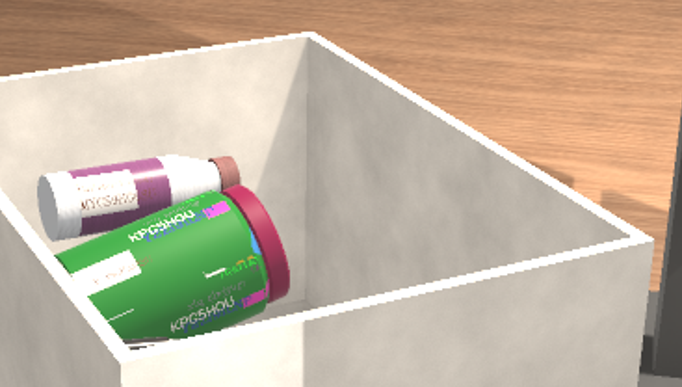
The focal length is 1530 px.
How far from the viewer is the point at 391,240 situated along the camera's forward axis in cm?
106.8

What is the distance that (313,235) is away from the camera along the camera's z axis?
1182mm

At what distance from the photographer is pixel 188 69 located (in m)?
1.093

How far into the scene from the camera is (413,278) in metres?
1.048

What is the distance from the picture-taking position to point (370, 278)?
1106 mm

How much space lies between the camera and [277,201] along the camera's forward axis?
1.170m

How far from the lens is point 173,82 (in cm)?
109.2

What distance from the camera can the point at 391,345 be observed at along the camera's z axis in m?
0.758
